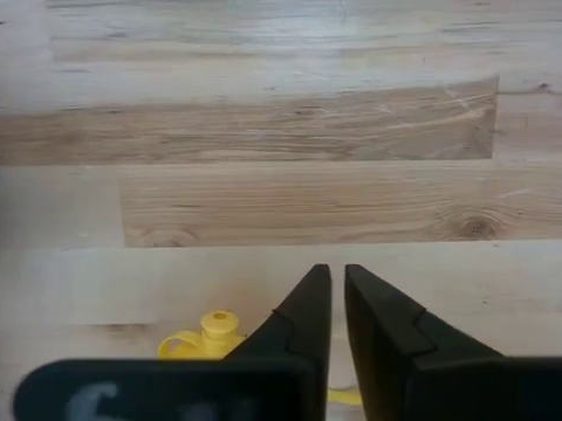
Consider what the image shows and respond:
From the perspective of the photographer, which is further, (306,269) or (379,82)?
(306,269)

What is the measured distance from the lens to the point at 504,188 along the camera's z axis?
0.622 ft

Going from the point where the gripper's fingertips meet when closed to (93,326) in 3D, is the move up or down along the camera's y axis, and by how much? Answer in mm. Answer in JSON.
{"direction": "down", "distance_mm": 44}

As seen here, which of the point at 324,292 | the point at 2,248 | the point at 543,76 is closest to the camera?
the point at 324,292

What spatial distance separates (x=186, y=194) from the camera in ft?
0.64

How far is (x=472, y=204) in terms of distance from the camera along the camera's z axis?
19.2 cm

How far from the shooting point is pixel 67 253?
20.3 centimetres

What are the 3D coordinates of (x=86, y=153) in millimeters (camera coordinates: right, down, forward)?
(-95, -28, 191)

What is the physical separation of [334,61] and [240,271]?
0.380ft

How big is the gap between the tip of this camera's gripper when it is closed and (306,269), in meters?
0.09

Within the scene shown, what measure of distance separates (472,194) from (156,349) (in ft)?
0.62

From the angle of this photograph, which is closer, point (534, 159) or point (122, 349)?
point (534, 159)

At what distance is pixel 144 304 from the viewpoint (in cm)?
20.8

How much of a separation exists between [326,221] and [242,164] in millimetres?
51

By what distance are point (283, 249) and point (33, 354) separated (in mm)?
152

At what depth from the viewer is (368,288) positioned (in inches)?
3.38

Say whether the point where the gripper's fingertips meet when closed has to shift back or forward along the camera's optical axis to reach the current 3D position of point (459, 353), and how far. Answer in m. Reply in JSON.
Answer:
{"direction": "back", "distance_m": 0.052}

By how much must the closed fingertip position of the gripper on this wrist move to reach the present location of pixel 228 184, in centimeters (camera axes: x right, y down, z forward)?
(-4.3, -3.3, 8.4)

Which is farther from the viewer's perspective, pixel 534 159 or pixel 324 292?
pixel 534 159

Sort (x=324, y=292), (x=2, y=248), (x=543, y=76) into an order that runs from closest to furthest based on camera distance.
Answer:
(x=324, y=292)
(x=543, y=76)
(x=2, y=248)

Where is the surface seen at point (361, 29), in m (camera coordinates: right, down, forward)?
(0.038, -0.085, 0.175)

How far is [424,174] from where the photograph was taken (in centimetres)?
18.9

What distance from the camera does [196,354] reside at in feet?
0.56

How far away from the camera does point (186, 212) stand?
0.645ft

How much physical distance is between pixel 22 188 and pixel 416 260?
0.20 metres

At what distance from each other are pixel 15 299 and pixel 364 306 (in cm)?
20.8

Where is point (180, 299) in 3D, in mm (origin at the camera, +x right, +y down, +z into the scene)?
(-54, 48, 207)
